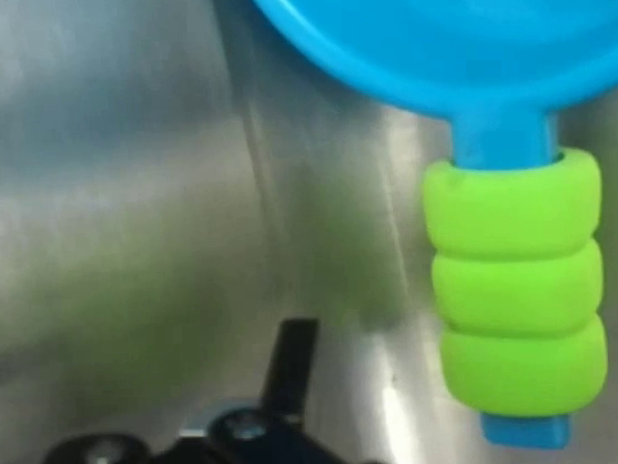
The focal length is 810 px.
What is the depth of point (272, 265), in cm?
21.9
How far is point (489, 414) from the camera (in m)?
0.178
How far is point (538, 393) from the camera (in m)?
0.168
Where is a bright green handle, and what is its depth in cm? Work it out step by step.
Location: (510, 220)
Opposite edges: (510, 171), (534, 416)
Size in the image = sqrt((534 - 510)^2 + (416 - 171)^2) = 246 px
True size ≈ 5.1 cm
Depth = focal length * true size / size in the image = 810 * 5.1 / 246 = 16.8 cm
